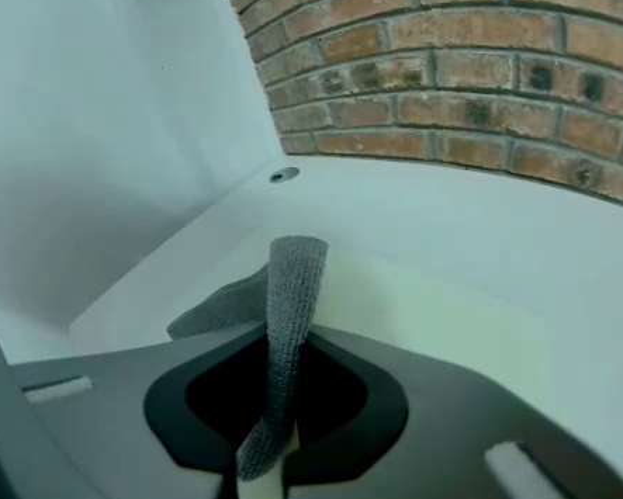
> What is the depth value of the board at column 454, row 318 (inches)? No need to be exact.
Around 7 inches.
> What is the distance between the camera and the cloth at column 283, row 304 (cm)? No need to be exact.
Roughly 9 centimetres.
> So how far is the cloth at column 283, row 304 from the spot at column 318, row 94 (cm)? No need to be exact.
Around 41 centimetres.
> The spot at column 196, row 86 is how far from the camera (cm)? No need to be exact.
It's about 31 centimetres away.
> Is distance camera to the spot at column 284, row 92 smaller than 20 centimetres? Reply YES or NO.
NO
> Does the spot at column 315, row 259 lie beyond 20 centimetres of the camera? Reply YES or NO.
NO
